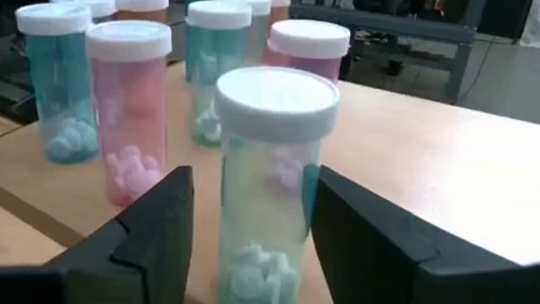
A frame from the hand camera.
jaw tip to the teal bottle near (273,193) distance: 0.023 meters
